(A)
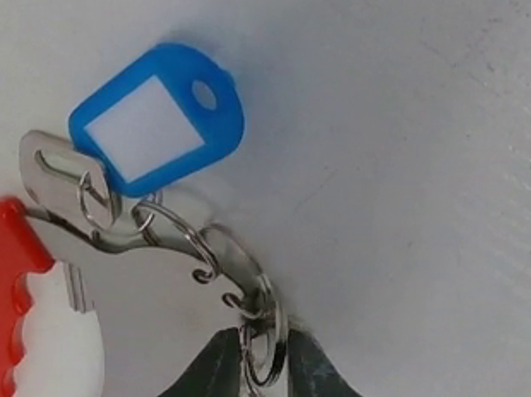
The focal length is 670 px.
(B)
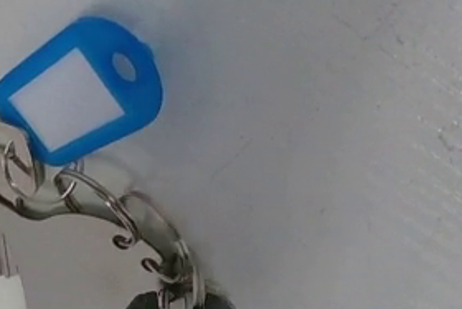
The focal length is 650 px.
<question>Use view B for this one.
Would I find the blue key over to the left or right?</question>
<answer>Left</answer>
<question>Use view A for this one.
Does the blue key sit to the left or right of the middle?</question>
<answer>Left</answer>
